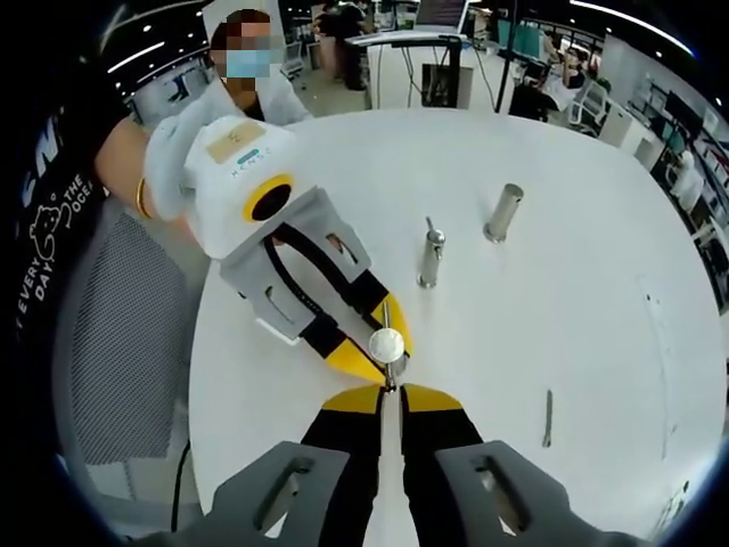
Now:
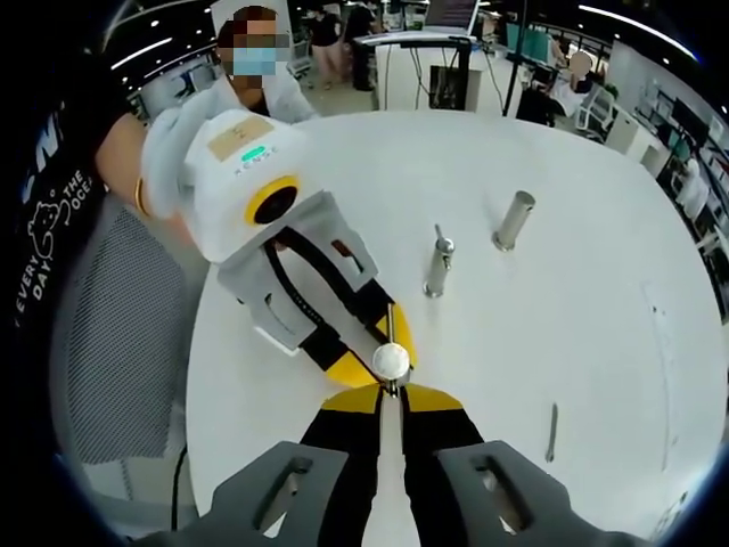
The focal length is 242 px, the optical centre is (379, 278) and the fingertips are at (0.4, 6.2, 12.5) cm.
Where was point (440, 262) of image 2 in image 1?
[432, 253]
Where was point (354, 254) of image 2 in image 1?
[348, 247]
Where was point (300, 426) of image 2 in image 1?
[301, 425]
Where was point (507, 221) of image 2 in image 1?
[497, 213]
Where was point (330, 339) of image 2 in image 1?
[329, 327]
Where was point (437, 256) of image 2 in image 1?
[429, 247]
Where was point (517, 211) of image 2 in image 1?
[506, 203]
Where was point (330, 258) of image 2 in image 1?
[326, 251]
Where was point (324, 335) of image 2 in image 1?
[322, 324]
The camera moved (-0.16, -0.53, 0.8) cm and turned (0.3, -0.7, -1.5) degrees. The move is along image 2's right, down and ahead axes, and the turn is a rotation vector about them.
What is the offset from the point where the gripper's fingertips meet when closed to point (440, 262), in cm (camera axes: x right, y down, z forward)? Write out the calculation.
In image 1: (432, 253)
Lens distortion: small
Corrected for the turn = (432, 253) rotated by (-0.3, 0.7, 1.5) degrees = (436, 256)
Parallax in y = 256 - 262 = -6 px, too small to triangulate
Estimated depth ≈ 15.9 cm
Right of the camera = (x - centre x) · depth / focal length = (440 - 379) · 15.9 / 242 = 4.0 cm
Down from the camera = (y - centre y) · depth / focal length = (262 - 278) · 15.9 / 242 = -1.1 cm
Offset = (right, down, depth) - fingertips = (4.0, -1.1, 15.9) - (0.4, 6.2, 12.5) = (3.6, -7.3, 3.4) cm
Between the fingers? no
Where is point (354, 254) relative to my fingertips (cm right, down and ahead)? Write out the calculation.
In image 1: (348, 247)
Lens distortion: small
Corrected for the turn = (348, 247) rotated by (-0.3, 0.7, 1.5) degrees = (352, 248)
Parallax in y = 248 - 254 = -6 px, too small to triangulate
Estimated depth ≈ 14.6 cm
Right of the camera = (x - centre x) · depth / focal length = (354 - 379) · 14.6 / 242 = -1.5 cm
Down from the camera = (y - centre y) · depth / focal length = (254 - 278) · 14.6 / 242 = -1.4 cm
Offset = (right, down, depth) - fingertips = (-1.5, -1.4, 14.6) - (0.4, 6.2, 12.5) = (-1.9, -7.6, 2.1) cm
Between the fingers? no
